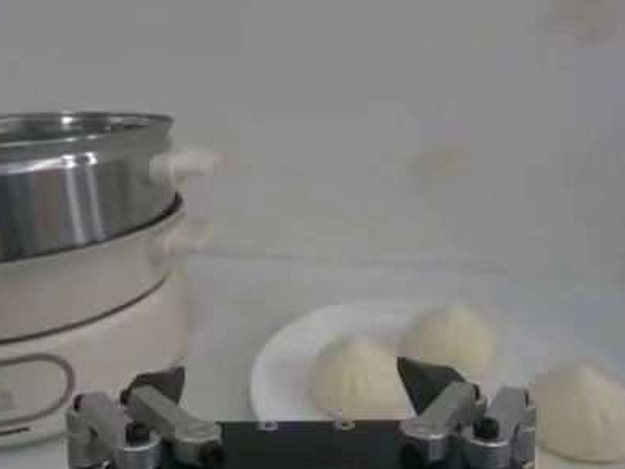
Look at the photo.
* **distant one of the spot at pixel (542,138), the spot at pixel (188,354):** spot at pixel (542,138)
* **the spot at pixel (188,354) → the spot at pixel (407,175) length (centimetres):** 36.8
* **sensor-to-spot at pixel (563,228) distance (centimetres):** 69.8
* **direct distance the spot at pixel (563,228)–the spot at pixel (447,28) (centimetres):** 29.0
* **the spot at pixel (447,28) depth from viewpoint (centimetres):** 65.0
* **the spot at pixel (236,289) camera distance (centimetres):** 65.1
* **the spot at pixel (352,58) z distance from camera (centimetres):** 67.5
